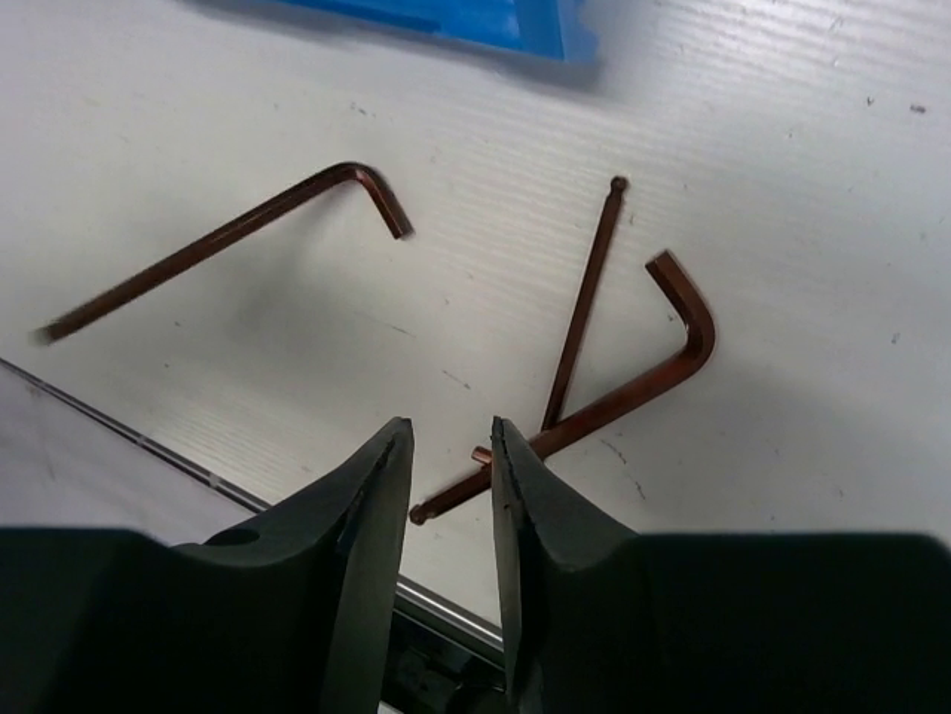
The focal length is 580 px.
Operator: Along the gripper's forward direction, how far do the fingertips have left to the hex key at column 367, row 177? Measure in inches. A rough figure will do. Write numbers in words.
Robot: Five inches.
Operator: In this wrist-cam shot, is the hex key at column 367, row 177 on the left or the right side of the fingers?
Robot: Left.
